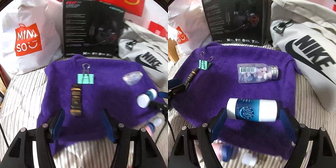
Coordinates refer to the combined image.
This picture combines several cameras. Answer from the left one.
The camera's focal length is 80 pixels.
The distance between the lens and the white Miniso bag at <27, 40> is 13.9 cm.
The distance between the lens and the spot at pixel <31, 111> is 15.6 cm.
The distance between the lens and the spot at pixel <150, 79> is 21.2 cm.
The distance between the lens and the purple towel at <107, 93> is 19.9 cm.
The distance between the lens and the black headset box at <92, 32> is 23.1 cm.
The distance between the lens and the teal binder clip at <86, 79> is 20.8 cm.
